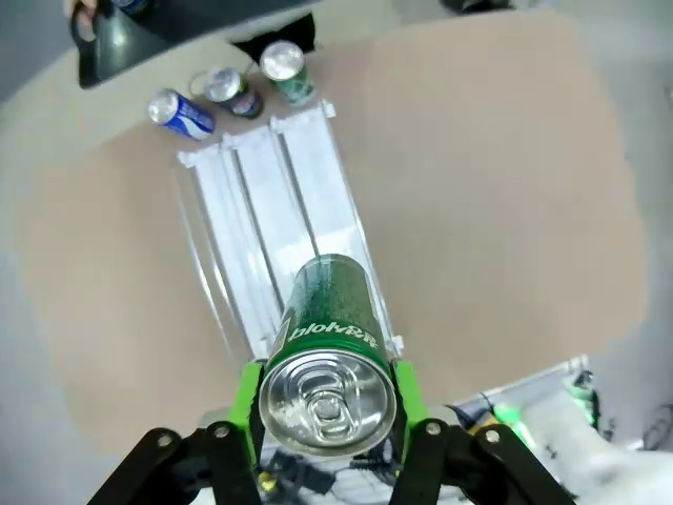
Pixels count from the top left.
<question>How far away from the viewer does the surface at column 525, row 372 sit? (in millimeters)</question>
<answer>approx. 568 mm</answer>
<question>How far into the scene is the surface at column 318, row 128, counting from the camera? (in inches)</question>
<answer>approx. 21.3 in</answer>
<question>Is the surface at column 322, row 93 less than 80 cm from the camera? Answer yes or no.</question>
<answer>yes</answer>
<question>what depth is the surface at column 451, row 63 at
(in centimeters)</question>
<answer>approx. 52.0 cm</answer>
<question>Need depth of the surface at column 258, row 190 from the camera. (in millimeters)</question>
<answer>approx. 559 mm</answer>
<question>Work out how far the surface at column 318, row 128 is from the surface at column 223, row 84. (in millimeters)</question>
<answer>approx. 159 mm</answer>
